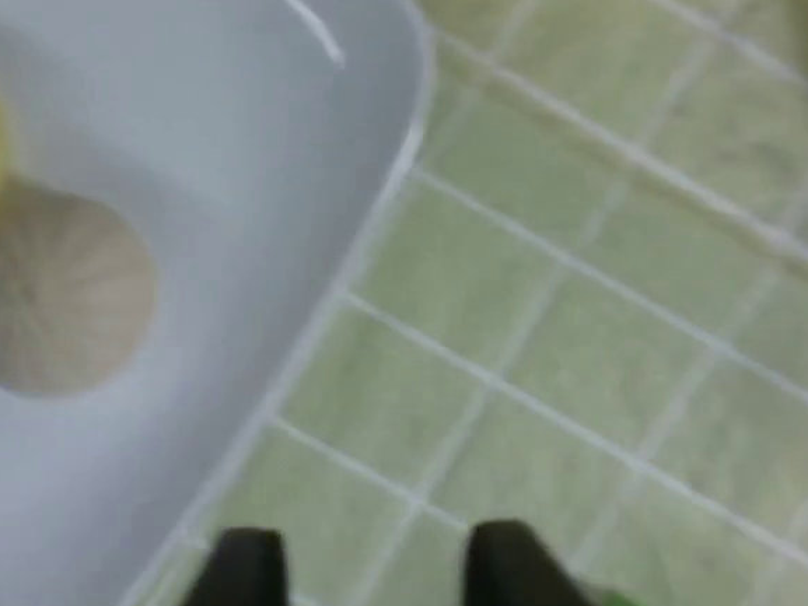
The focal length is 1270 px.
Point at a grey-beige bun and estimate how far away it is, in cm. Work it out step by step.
Position in the image: (51, 291)
Edges: (17, 392), (82, 197)
Size in pixels = √((82 − 17)² + (392 − 197)²) = 206 px
True size ≈ 5.2 cm
Depth = focal length × true size / size in pixels = 1270 × 5.2 / 206 = 32.1 cm
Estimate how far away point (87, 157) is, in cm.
34.9
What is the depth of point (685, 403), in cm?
35.3
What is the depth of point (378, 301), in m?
0.35
